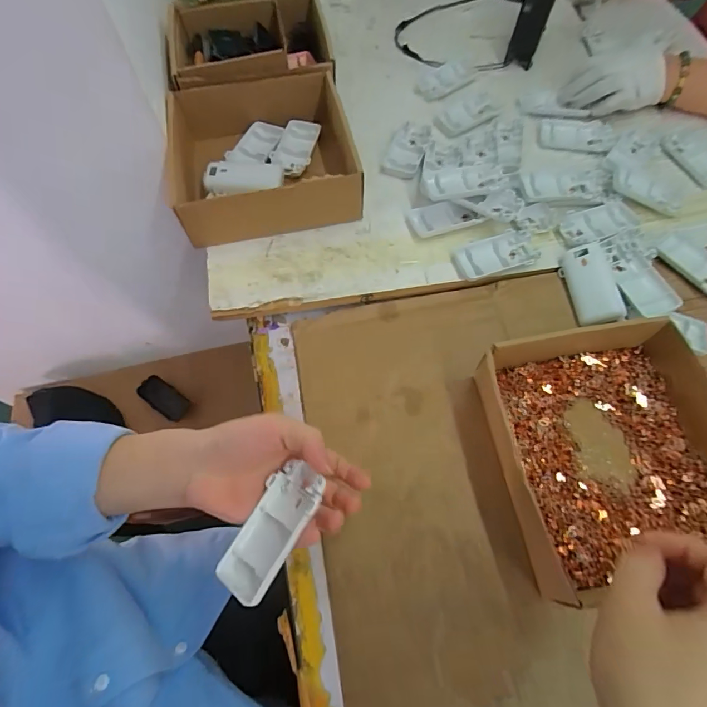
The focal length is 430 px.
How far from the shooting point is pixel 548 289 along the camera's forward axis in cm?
47.8

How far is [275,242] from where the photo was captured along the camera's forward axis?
1.644ft

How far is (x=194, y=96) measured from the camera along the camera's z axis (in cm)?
52.4

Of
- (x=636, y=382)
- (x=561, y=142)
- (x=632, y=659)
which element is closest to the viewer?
(x=632, y=659)

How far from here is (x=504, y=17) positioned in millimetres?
677

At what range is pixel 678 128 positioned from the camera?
576 millimetres

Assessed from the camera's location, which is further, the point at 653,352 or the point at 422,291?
the point at 422,291

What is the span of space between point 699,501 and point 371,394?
29.6 cm

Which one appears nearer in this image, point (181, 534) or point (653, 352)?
point (653, 352)

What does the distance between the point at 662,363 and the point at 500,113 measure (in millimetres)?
402

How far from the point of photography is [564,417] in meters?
0.416

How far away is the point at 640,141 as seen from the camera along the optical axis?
569mm

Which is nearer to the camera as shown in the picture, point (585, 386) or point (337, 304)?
point (585, 386)

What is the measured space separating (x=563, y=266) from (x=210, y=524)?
1.696 feet

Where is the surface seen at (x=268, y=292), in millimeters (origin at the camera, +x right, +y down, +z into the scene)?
(-95, -68, 472)

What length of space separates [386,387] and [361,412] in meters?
0.037

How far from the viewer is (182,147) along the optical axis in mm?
587

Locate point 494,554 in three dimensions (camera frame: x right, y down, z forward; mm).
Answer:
(126, 180, 381)

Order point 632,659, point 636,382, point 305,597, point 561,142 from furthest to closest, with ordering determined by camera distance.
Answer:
point 561,142
point 636,382
point 305,597
point 632,659

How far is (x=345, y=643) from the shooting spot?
0.359 m

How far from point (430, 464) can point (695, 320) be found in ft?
1.058

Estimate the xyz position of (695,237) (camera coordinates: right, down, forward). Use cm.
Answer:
(40.0, -13.6, 49.7)

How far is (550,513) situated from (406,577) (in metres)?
0.137
